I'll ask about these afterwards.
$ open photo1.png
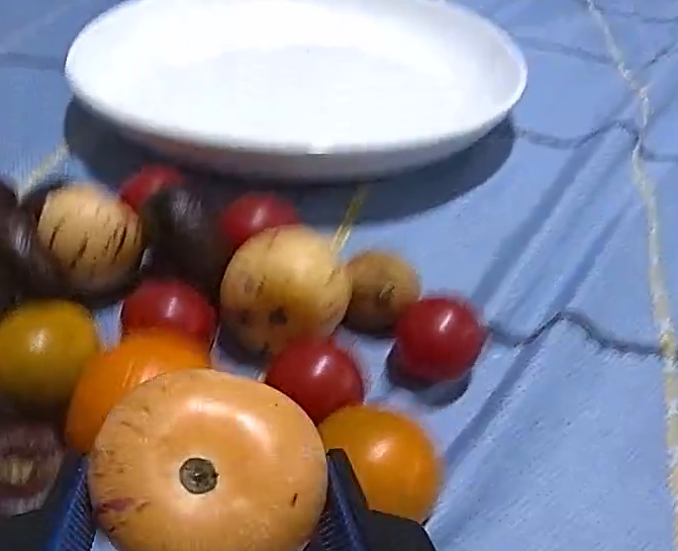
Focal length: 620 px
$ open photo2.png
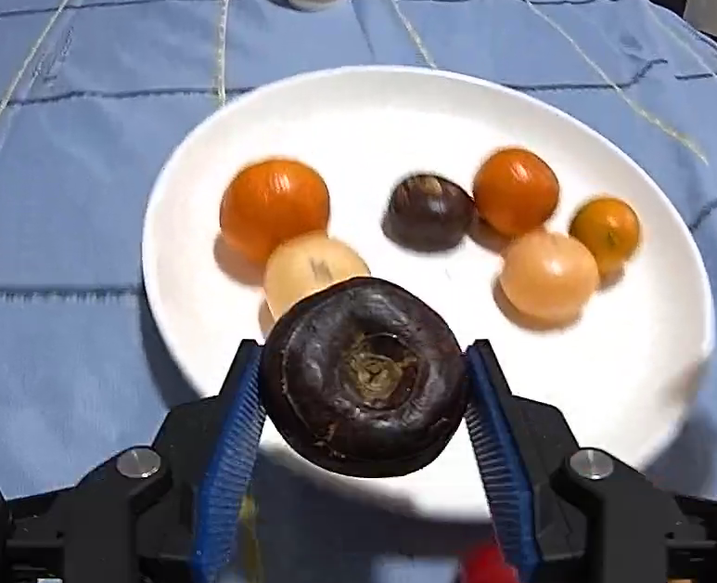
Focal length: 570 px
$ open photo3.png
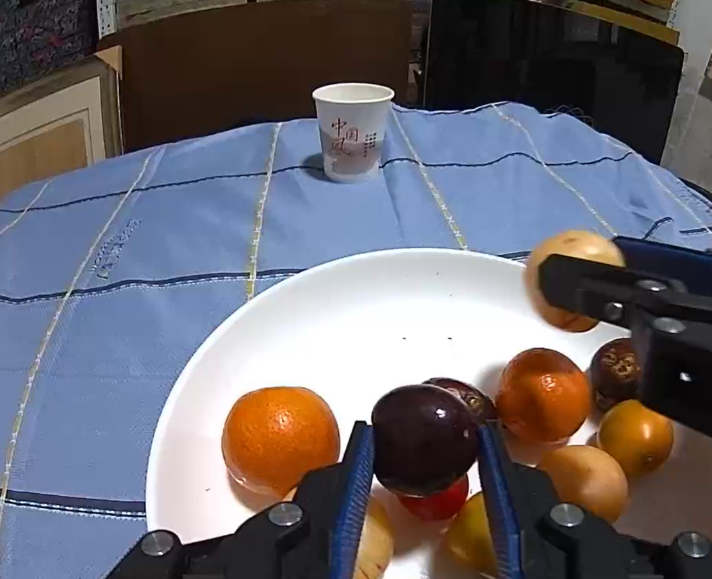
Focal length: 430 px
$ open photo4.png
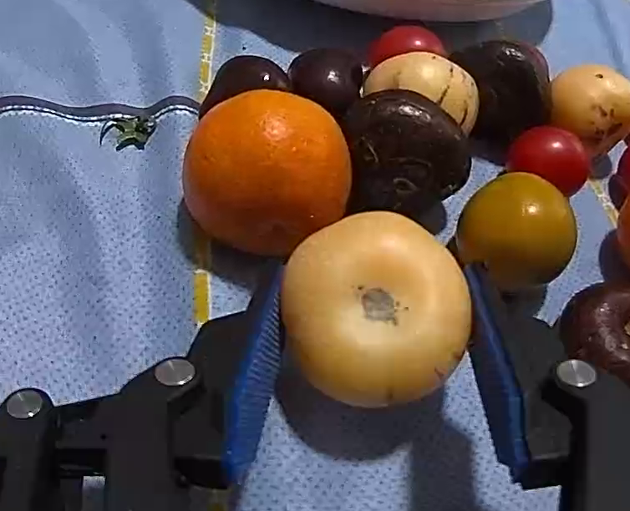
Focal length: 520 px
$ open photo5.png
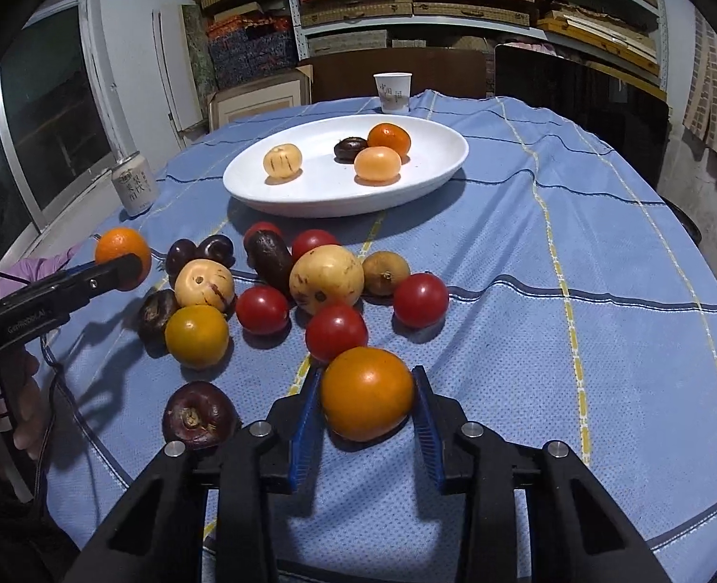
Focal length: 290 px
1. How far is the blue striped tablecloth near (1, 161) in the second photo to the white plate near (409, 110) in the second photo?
Approximately 24.8 centimeters.
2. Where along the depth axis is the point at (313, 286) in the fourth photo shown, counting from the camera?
The depth is 10.5 centimeters.
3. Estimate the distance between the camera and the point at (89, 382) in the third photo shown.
Close to 22.0 centimeters.
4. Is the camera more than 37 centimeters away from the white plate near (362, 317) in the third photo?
no
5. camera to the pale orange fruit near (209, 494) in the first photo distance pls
I'd say 9.8 centimeters.
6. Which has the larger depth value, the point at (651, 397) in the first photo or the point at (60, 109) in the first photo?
My answer is the point at (60, 109) in the first photo.
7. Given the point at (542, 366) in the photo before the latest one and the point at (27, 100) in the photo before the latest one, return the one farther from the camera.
The point at (27, 100) in the photo before the latest one is deeper.
